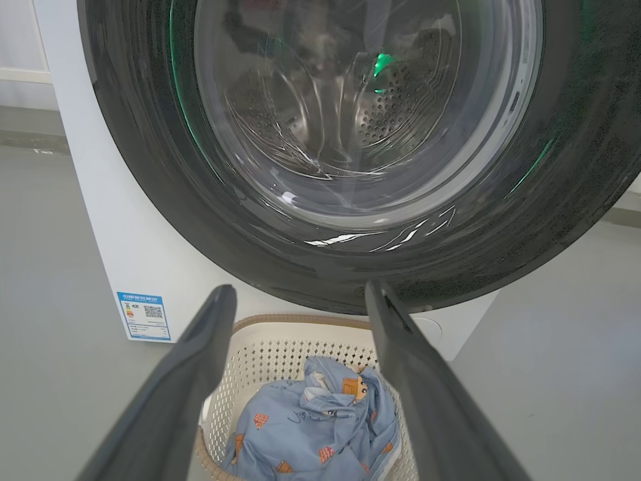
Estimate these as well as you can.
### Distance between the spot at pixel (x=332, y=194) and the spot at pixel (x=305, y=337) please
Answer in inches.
9.1 in

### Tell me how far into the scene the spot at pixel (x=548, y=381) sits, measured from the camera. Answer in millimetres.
633 mm

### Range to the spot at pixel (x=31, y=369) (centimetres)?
48.6 cm

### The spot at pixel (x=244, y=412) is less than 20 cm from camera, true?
no

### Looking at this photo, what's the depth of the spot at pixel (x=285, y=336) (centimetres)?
50.6 cm

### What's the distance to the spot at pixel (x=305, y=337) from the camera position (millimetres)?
513 mm

